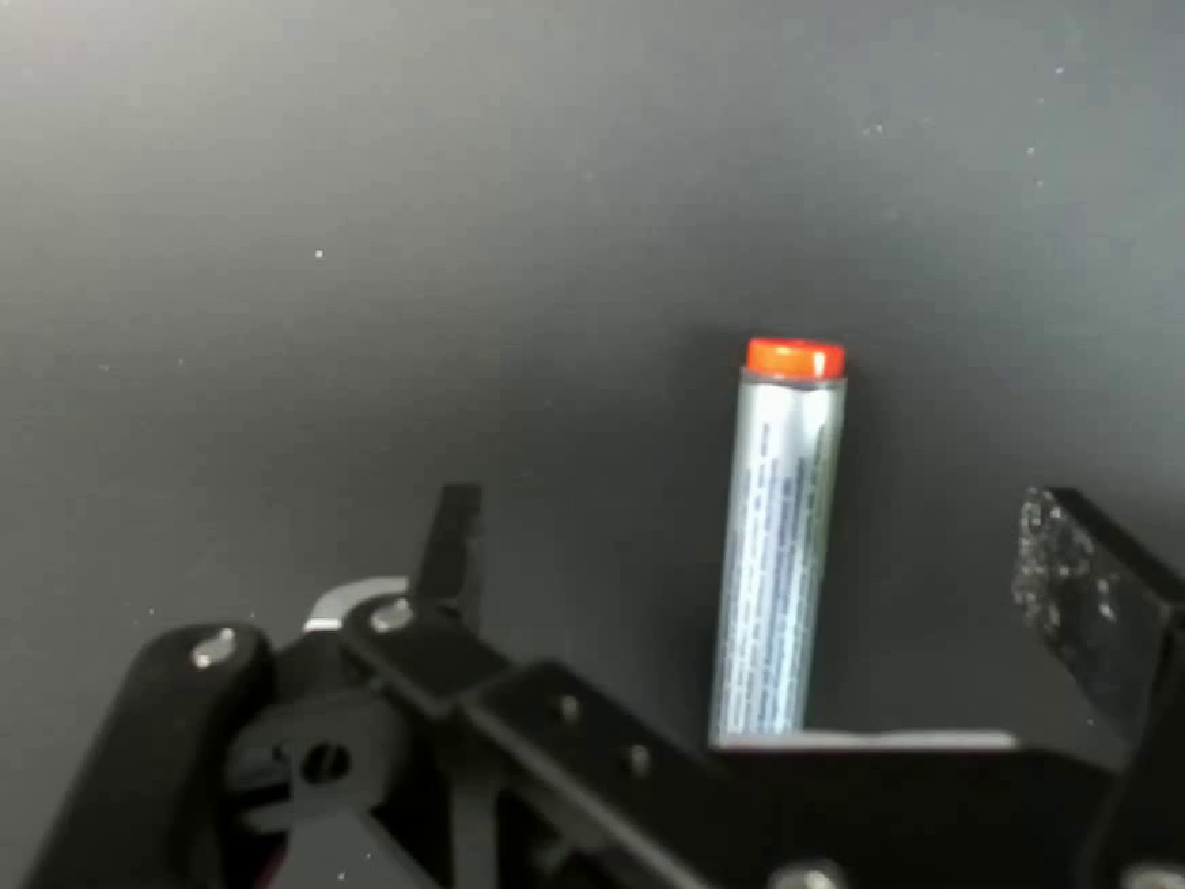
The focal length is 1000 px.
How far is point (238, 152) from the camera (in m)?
0.19
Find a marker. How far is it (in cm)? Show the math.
Position in the image: (779, 536)
Edges: (726, 538), (828, 547)
Apparent span = √((828 - 726)² + (547 - 538)²) = 102 px
Physical span ≈ 1.8 cm
Distance = focal length × physical span / apparent span = 1000 × 1.8 / 102 = 17.6 cm
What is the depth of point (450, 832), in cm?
10.1
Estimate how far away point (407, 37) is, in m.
0.18
